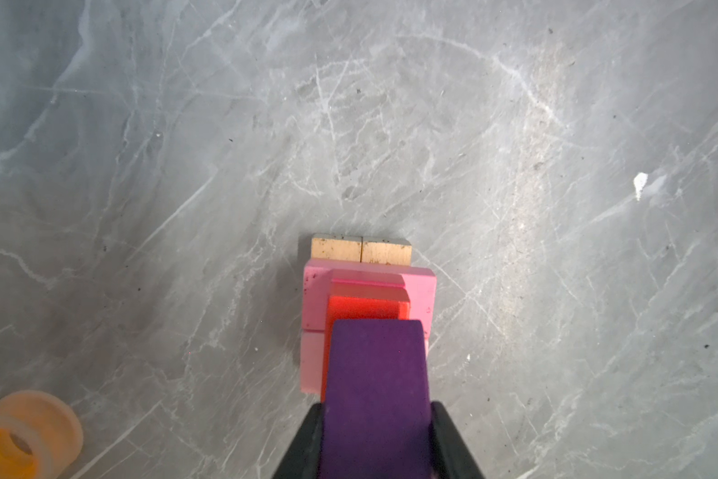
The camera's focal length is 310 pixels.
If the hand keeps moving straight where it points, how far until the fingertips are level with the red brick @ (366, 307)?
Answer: 2.6 cm.
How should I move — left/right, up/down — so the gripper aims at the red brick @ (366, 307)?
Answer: 0.2 cm left; 2.1 cm up.
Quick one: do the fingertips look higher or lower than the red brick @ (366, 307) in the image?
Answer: Lower.
